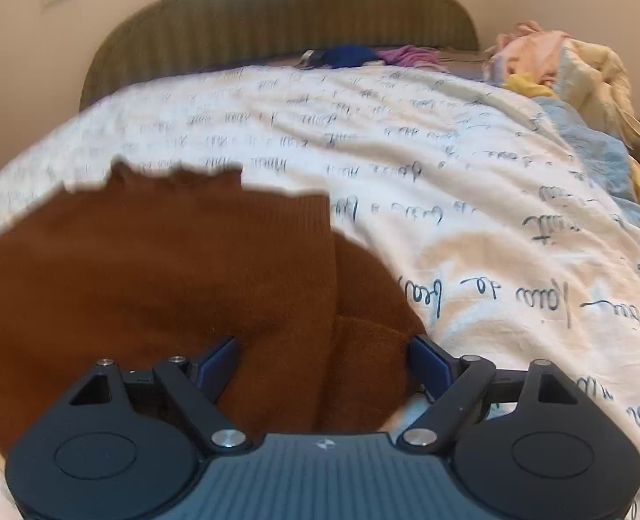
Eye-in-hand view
please estimate depth for the spot at (213, 254)
Answer in centimeters. A rough figure will do. Format: JSON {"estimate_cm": 19}
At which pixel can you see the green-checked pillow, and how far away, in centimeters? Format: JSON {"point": null, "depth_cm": null}
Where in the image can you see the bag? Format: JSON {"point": null}
what is distance of the spot at (358, 16) to the camera
Answer in centimeters. A rough figure will do. Format: JSON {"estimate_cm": 115}
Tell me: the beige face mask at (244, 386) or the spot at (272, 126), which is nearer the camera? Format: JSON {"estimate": null}
